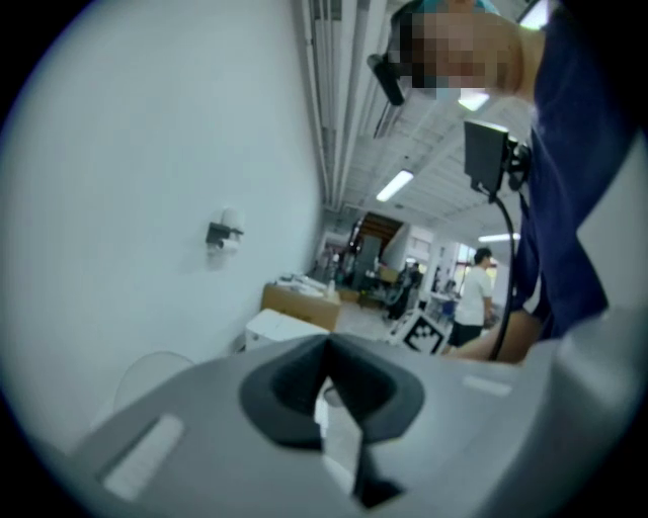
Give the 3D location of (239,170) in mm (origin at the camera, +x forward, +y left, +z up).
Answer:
(671, 441, 468)

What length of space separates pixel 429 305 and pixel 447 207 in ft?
8.110

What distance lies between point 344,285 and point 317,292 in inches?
93.15

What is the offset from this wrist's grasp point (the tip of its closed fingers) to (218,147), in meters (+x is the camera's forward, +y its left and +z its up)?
(0.368, 0.452, 0.528)

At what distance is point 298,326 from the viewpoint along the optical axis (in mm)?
1157

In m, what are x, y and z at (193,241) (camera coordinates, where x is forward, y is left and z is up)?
(0.527, 0.547, 0.079)

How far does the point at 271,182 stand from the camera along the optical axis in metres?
1.052

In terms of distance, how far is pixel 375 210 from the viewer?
3.647m

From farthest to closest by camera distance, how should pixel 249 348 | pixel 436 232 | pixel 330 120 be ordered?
pixel 436 232, pixel 330 120, pixel 249 348

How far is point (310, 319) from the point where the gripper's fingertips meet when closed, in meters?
1.497

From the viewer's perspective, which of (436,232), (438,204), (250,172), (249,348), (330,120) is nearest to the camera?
(250,172)

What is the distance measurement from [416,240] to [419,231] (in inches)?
10.91

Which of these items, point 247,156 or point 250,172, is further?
point 250,172

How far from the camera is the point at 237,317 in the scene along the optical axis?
1.042 metres

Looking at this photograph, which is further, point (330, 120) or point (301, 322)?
point (330, 120)

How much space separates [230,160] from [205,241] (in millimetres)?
399

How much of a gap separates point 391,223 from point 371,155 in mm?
2471

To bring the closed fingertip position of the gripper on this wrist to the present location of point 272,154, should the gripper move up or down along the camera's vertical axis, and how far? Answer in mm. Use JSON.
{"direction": "up", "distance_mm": 800}

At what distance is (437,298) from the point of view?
131.90 inches

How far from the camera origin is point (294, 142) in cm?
116.1

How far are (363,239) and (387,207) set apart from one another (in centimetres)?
100.1

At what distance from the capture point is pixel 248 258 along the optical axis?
40.95 inches

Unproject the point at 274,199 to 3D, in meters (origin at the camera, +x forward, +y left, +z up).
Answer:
(1.203, 0.413, 0.507)

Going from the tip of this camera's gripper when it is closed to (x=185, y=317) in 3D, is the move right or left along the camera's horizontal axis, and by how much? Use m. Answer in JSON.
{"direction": "left", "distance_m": 0.642}

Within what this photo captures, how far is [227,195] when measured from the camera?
0.653 m

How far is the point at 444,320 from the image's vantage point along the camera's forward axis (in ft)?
9.945

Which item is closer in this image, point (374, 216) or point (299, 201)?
point (299, 201)
